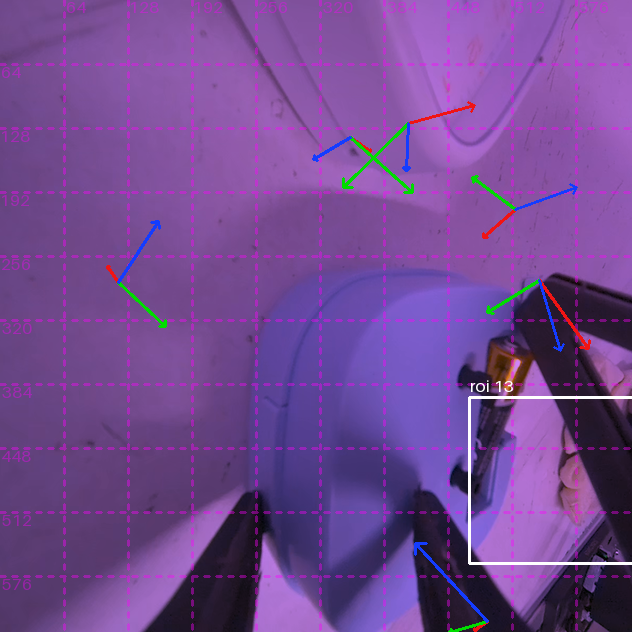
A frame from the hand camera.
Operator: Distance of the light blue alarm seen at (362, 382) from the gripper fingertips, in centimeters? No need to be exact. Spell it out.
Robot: four centimetres
